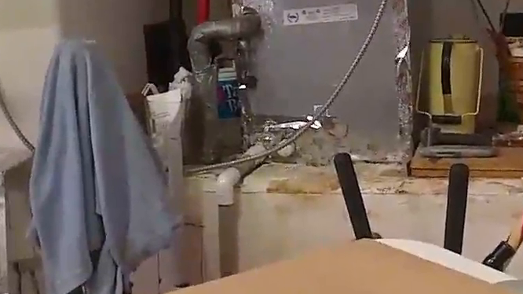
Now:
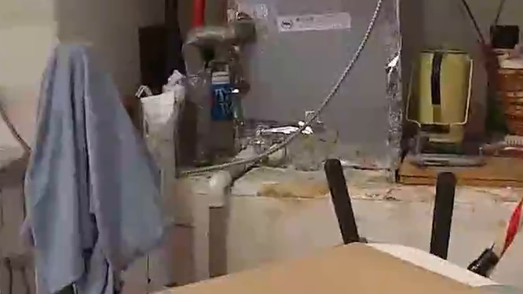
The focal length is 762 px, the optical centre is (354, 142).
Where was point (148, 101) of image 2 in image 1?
[155, 99]
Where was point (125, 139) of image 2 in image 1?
[130, 138]
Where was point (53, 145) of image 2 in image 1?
[57, 146]
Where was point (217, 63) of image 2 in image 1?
[224, 58]
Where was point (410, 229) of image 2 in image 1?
[423, 222]
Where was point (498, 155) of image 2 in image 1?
[511, 145]
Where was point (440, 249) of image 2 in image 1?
[454, 243]
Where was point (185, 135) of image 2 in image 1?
[193, 133]
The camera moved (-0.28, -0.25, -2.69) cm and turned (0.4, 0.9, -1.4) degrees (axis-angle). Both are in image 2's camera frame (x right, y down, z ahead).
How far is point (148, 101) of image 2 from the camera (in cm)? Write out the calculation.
In image 1: (155, 99)
Lens distortion: small
Without the rotation = (155, 99) rotated by (-0.4, -0.9, 1.4) degrees = (143, 99)
Parallax in x = 143 - 148 = -5 px, too small to triangulate
Estimated depth ≈ 153.0 cm
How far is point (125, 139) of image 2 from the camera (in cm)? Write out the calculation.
In image 1: (130, 138)
Lens distortion: small
Without the rotation = (130, 138) rotated by (-0.4, -0.9, 1.4) degrees = (117, 138)
Parallax in x = 117 - 125 = -8 px, too small to triangulate
Estimated depth ≈ 121.6 cm
